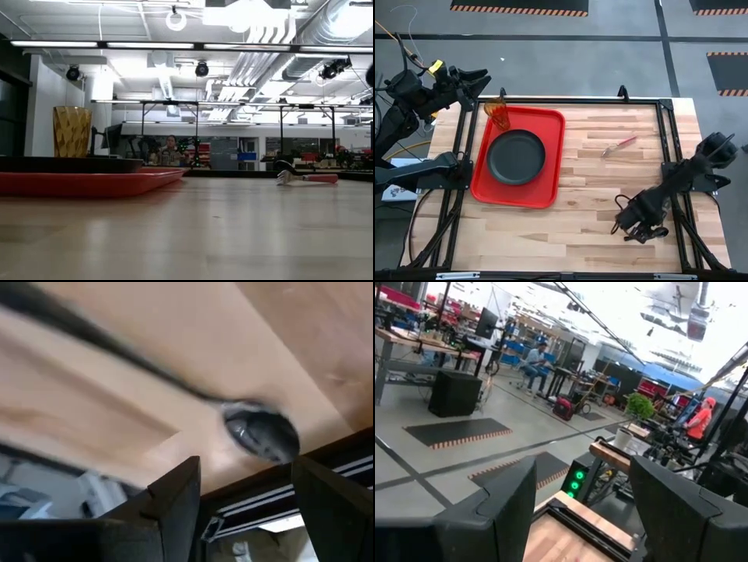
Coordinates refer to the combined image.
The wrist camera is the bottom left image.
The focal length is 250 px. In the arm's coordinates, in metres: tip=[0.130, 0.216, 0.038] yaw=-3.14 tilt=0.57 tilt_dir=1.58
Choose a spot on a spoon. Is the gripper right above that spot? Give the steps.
Spoon: at (259, 432)
Where the gripper would land: (243, 381)
Gap right in the picture ~ 0.014 m
Gap up in the picture ~ -0.045 m
Picture right, in the arm's axes = (cos(yaw), sin(yaw)) = (cos(-3.14), sin(-3.14)) = (-1.000, -0.002)
Picture up, in the arm's axes = (-sin(yaw), cos(yaw)) = (0.002, -1.000)
Move = gap right * picture right + gap up * picture up = 0.014 * (-1.000, -0.002) + (-0.045) * (0.002, -1.000) = (-0.014, 0.045) m
Goal = tip + move = (0.130, 0.216) + (-0.014, 0.045) = (0.116, 0.261) m
Length of the move = sqrt((-0.014)**2 + 0.045**2) = 0.047 m
Lined up (within 0.02 m)? 0.047 >= 0.02, so no
